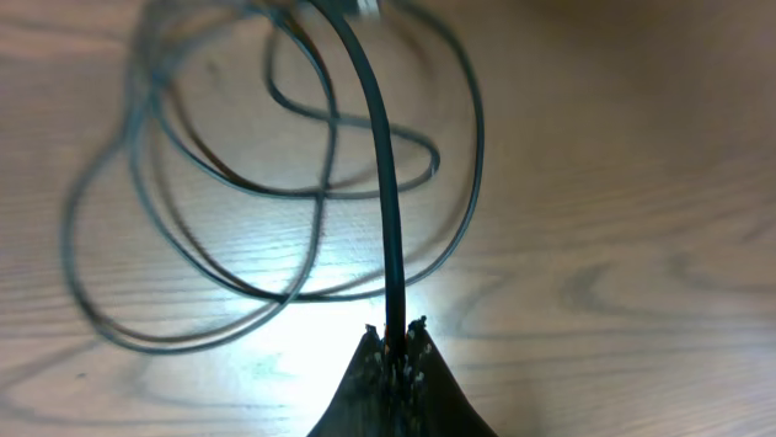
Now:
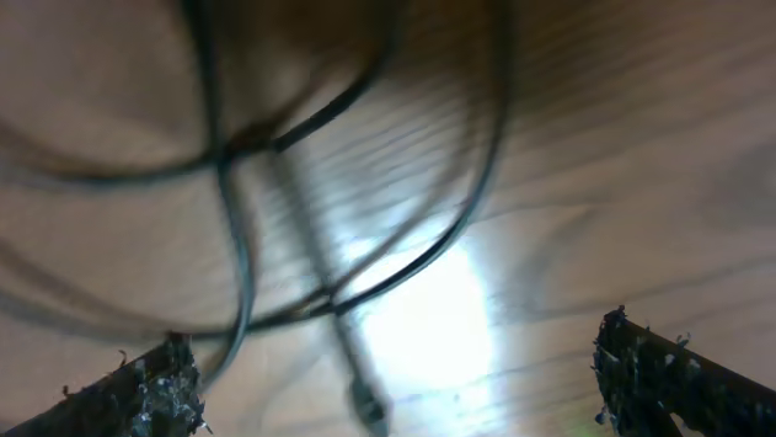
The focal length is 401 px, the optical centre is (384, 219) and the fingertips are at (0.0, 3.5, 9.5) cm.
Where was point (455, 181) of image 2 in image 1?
[436, 244]
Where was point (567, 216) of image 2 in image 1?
[489, 280]
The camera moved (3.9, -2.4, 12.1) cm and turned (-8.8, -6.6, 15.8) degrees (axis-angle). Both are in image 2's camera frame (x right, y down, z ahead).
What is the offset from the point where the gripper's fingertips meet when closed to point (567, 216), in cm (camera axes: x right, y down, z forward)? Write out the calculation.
Match in image 1: (489, 280)
Lens distortion: small
Corrected for the turn = (489, 280) rotated by (8.8, 6.6, -15.8) degrees = (544, 182)
Parallax in y = 182 - 216 = -34 px
Pixels from centre = 182 - 219 = -37 px
Depth = (focal length * move down - pixels from centre * move ahead) / parallax = (401 * (-2.4) - (-37) * 12.1) / (-34) = (-962.4 - (-447.7)) / (-34) = -514.7 / (-34) = 15.1 cm
Right of the camera = (x - centre x) * depth / focal length = (567 - 384) * 15.1 / 401 = 6.9 cm
Down from the camera = (y - centre y) * depth / focal length = (216 - 219) * 15.1 / 401 = -0.1 cm
Offset = (right, down, depth) - fingertips = (6.9, -0.1, 15.1) - (0.0, 3.5, 9.5) = (6.9, -3.6, 5.6) cm
Between the fingers? no
